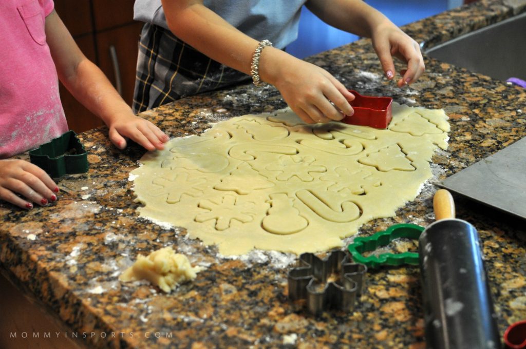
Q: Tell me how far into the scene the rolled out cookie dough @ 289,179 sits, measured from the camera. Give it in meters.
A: 1.050 m or so.
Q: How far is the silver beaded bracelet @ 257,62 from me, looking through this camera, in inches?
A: I'd say 45.7 in.
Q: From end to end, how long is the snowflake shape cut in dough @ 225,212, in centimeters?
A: Somewhere around 7.1 cm.
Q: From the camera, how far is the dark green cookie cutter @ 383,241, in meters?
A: It's 0.937 m away.
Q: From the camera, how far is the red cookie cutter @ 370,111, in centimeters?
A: Looks like 117.9 cm.
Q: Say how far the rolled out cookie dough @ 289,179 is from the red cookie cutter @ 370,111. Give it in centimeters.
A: About 20.0 cm, straight-line.
